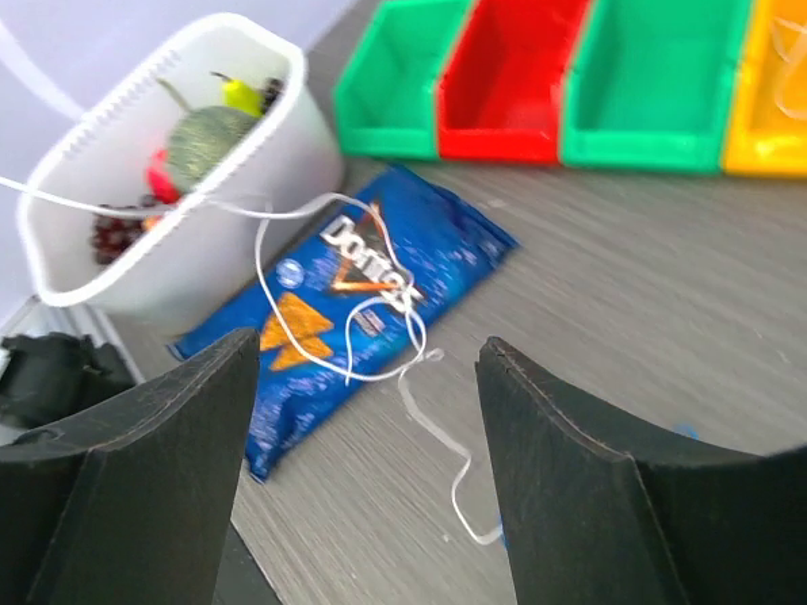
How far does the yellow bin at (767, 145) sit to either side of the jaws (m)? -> 0.279 to the right
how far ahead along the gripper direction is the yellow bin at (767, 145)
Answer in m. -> 0.231
